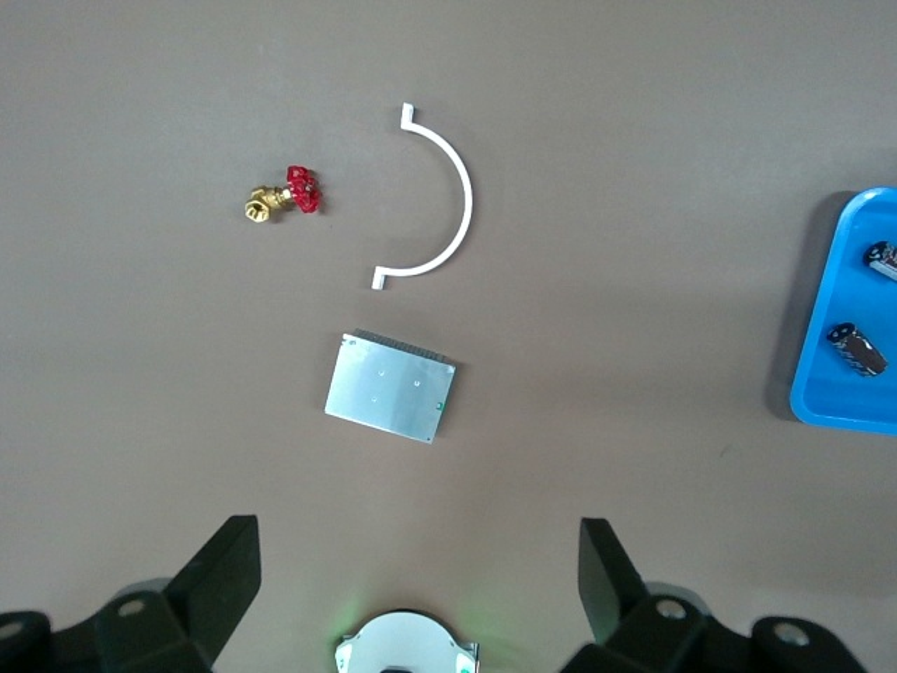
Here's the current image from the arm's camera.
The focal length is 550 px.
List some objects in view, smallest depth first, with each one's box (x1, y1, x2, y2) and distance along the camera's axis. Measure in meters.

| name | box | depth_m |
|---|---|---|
| brass valve | [245, 185, 296, 223] | 0.578 |
| white curved handle | [371, 102, 472, 290] | 0.600 |
| silver metal box | [325, 331, 456, 443] | 0.613 |
| blue plastic tray | [790, 186, 897, 435] | 0.632 |

